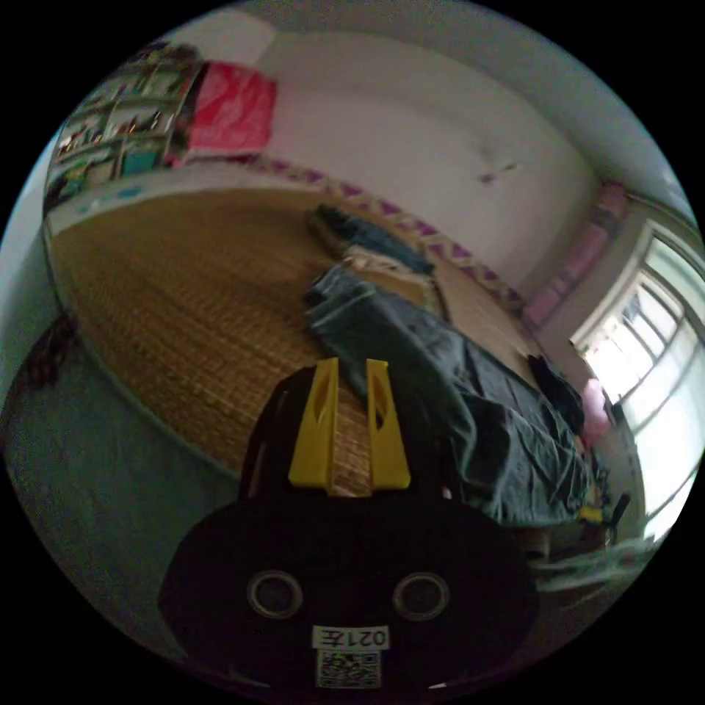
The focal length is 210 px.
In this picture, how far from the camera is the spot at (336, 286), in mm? 397 millimeters
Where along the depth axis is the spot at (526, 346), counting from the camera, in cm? 115.2 centimeters
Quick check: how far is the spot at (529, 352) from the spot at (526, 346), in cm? 7.2 centimeters
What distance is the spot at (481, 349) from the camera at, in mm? 568 millimeters
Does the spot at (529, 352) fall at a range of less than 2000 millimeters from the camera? yes
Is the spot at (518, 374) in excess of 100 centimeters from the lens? no
